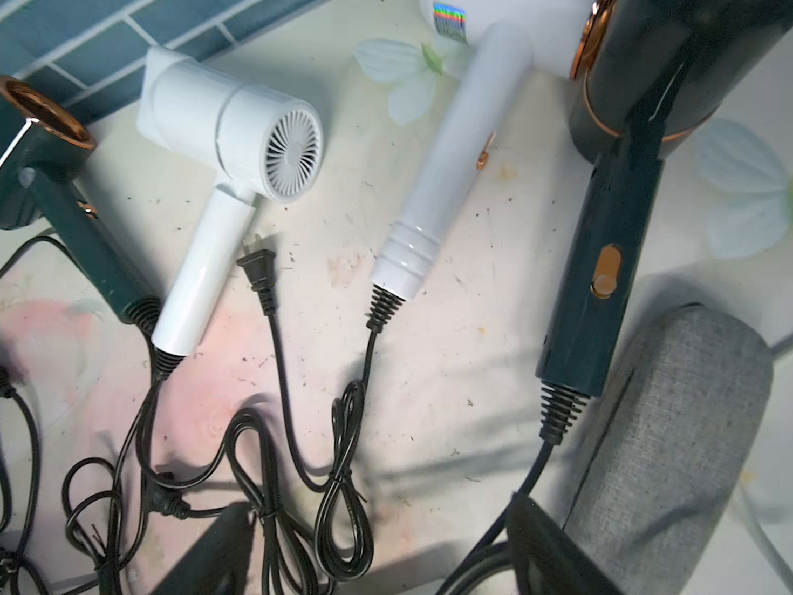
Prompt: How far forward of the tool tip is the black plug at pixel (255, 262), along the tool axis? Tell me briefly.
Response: 0.202 m forward.

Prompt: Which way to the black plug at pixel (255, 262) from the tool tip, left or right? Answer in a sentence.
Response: Pretty sure it's left.

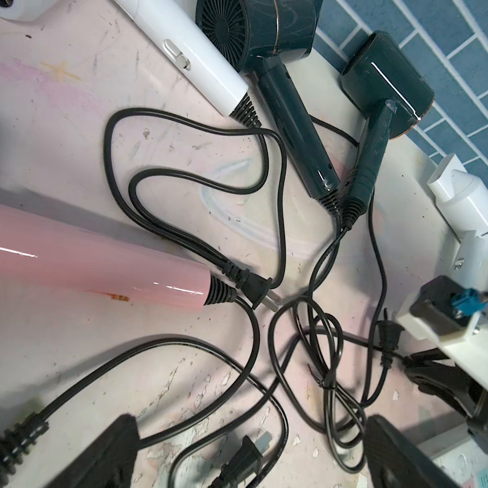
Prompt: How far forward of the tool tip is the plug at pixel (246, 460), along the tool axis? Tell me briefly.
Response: 0.043 m forward.

